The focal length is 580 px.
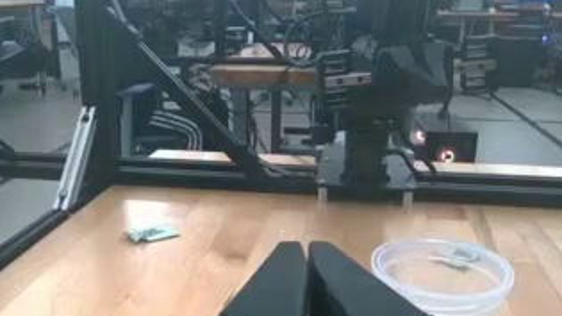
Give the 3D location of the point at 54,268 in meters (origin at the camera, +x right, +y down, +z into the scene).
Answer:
(-0.220, 0.107, 0.549)

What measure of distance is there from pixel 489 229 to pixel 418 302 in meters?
0.289

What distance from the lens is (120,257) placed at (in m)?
0.578

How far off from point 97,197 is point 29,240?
0.517 feet

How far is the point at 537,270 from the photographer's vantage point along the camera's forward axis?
1.852 ft

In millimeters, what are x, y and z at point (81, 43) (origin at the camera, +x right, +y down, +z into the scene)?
(-260, -148, 747)

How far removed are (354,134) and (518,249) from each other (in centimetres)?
24.0

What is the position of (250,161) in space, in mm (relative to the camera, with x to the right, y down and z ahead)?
(-41, 5, 774)

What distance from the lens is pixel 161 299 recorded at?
499mm

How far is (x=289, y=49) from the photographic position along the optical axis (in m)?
2.204

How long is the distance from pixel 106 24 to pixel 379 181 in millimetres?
406

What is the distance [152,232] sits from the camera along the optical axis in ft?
2.093

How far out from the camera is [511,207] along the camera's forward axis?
734mm

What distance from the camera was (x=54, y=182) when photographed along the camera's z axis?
83.1 cm

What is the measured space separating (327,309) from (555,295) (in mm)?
499

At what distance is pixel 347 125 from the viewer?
74.2 cm

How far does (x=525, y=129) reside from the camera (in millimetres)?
4278
